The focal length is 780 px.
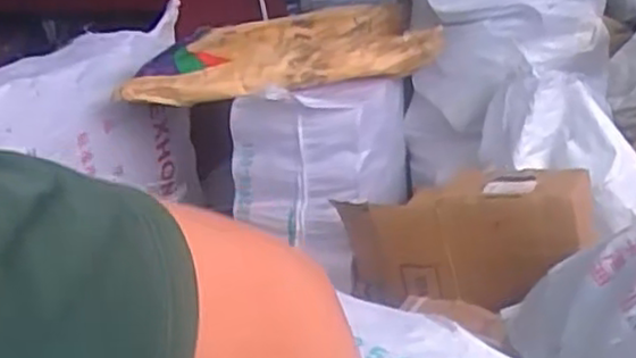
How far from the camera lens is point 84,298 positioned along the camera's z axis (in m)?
0.268

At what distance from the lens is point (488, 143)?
1532 mm

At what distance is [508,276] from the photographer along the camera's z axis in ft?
4.316

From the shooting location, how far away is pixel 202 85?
154.0cm

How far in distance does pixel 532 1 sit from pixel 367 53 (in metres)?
0.349

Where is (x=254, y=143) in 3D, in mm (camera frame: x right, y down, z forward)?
(-125, -70, 1531)

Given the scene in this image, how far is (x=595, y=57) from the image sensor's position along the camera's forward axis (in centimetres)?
164.9

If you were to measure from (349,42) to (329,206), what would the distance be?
13.26 inches

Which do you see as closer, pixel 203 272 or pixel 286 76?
pixel 203 272

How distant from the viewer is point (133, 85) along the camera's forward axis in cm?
154.2

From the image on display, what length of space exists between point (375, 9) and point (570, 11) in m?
0.451

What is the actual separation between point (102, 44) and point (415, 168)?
818 mm

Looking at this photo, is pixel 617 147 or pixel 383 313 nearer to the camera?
pixel 383 313

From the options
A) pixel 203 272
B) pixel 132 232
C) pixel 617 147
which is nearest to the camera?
pixel 132 232

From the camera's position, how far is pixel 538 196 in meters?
1.212

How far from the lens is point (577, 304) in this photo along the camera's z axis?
904 millimetres

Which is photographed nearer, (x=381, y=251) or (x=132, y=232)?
(x=132, y=232)

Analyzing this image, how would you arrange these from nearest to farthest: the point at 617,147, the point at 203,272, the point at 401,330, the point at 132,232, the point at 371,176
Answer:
1. the point at 132,232
2. the point at 203,272
3. the point at 401,330
4. the point at 617,147
5. the point at 371,176

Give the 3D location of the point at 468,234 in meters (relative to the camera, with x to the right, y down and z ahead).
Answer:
(0.249, 0.091, 1.295)

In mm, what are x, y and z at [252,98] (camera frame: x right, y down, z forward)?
(-123, -153, 1455)

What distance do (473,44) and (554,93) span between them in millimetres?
253

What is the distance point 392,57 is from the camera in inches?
60.78

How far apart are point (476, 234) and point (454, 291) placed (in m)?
0.141
